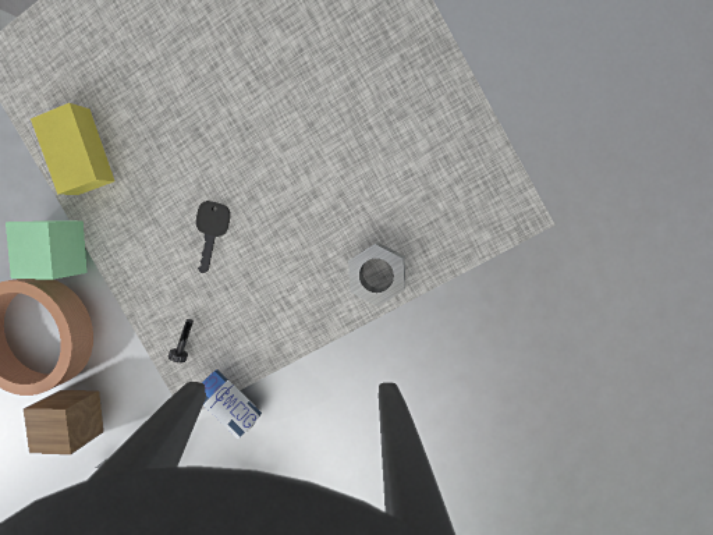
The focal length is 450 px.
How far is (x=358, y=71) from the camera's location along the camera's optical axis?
32.1cm

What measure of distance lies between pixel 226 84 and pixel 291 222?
0.112 meters

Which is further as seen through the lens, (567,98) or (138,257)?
(138,257)

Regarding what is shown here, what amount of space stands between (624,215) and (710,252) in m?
0.061

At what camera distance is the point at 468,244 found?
324 millimetres

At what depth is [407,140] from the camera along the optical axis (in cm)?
32.1

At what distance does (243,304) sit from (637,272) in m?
0.286

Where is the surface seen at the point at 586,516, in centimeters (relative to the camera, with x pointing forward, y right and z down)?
(33.7, 17.1, 18.5)

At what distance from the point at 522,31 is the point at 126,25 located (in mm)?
289

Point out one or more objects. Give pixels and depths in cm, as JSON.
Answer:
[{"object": "bolt", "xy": [180, 351], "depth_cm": 35.8}, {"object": "battery", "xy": [229, 404], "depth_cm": 34.2}, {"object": "cube", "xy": [63, 421], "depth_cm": 35.0}, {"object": "nut", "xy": [368, 289], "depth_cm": 32.3}, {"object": "key", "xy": [210, 227], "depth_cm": 34.8}, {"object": "block", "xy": [46, 250], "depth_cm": 33.5}]

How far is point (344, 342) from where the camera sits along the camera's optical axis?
1.140ft

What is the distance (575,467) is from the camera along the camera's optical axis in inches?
13.12

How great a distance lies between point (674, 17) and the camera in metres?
0.288

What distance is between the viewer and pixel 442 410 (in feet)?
1.125

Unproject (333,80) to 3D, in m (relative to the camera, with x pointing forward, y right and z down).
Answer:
(0.324, -0.016, -0.134)

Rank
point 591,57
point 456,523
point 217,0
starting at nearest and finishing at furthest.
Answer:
point 591,57 < point 217,0 < point 456,523

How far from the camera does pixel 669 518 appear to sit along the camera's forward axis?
328mm

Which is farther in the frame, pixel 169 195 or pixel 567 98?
pixel 169 195
